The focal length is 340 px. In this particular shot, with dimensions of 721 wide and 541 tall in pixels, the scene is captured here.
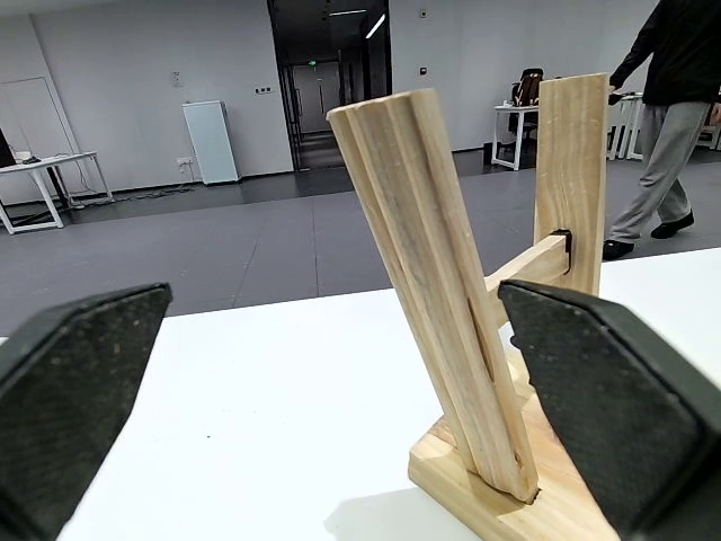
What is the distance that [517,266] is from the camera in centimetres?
20.6

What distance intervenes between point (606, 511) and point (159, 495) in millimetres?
293

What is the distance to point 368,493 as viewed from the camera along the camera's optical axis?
23.7 cm

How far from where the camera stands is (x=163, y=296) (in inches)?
3.68

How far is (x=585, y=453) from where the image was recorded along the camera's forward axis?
0.223ft

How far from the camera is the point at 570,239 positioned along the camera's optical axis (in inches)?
9.28

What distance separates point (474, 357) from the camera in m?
0.17

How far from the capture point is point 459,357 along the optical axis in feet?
0.58

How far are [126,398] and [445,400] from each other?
0.17 meters

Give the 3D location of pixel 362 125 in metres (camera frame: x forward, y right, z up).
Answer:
(0.124, 0.002, 0.058)

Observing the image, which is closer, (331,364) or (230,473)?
(230,473)

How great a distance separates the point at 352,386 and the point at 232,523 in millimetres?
149

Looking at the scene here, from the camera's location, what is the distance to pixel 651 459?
50mm

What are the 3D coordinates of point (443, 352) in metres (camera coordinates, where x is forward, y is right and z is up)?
(0.181, 0.046, -0.035)

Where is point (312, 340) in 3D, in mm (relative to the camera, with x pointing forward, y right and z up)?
(422, -56, -69)

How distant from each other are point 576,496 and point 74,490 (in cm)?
24.7

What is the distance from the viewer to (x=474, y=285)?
15.6 cm

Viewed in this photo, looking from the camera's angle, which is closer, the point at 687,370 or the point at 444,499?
the point at 687,370

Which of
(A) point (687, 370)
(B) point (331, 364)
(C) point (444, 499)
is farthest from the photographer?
(B) point (331, 364)

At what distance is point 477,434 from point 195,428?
0.25m

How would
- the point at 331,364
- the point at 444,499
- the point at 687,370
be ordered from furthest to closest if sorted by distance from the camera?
the point at 331,364 → the point at 444,499 → the point at 687,370

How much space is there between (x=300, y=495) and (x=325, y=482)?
1.9 cm

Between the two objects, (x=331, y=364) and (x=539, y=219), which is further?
(x=331, y=364)
